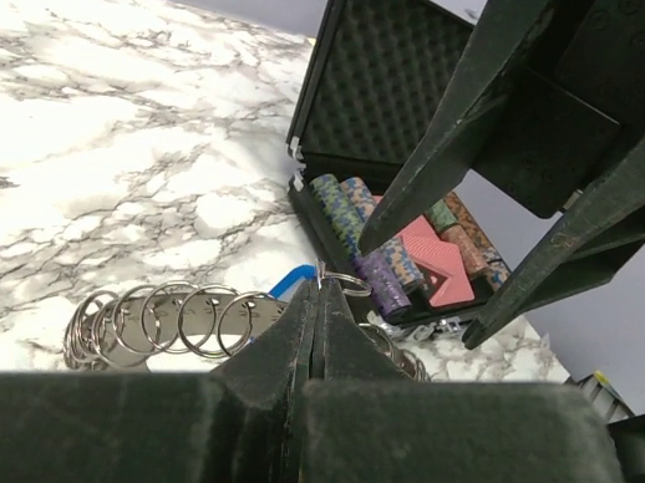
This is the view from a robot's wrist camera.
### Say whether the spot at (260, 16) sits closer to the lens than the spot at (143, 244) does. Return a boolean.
false

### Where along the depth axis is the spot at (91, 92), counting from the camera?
19 inches

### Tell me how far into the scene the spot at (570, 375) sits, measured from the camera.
28 inches

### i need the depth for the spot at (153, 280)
15 inches

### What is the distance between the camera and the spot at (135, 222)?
16 inches

